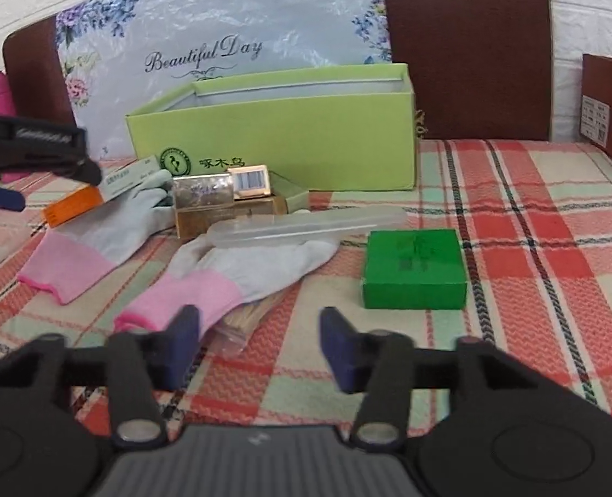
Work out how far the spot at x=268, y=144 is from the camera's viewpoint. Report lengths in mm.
I'd estimate 354 mm.
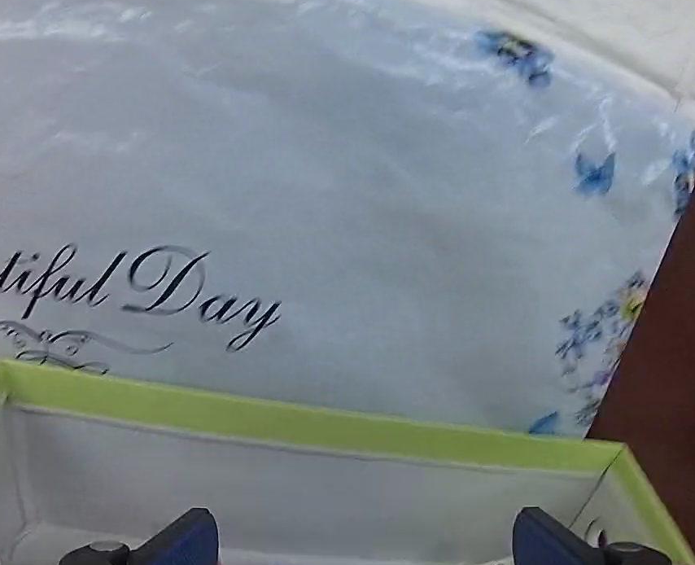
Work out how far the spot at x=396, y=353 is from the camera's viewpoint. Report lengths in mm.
I'd estimate 231 mm.
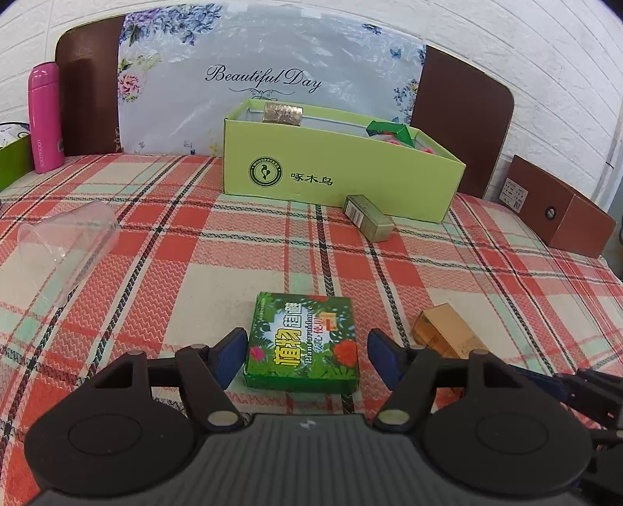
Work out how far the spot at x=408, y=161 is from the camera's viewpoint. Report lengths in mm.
I'd estimate 292 mm.
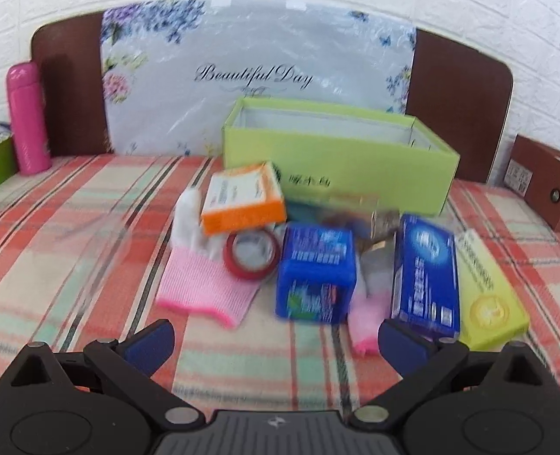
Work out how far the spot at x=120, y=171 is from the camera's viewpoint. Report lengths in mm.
I'd estimate 423 mm.
